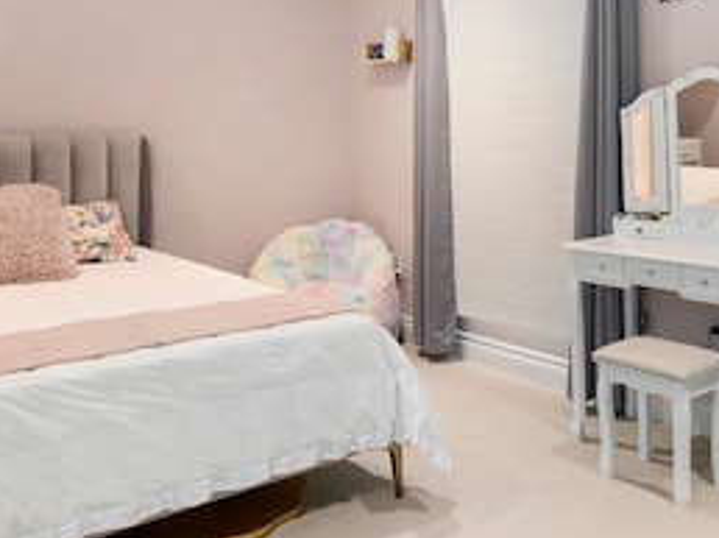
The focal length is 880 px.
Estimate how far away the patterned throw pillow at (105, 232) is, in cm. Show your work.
Endpoints: (69, 238), (132, 238)
Actual span ≈ 28.4 cm
Span in the image = 132 − 69 = 63 px
Depth = focal length × actual span ÷ span in the image = 880 × 28.4 ÷ 63 = 396.7 cm
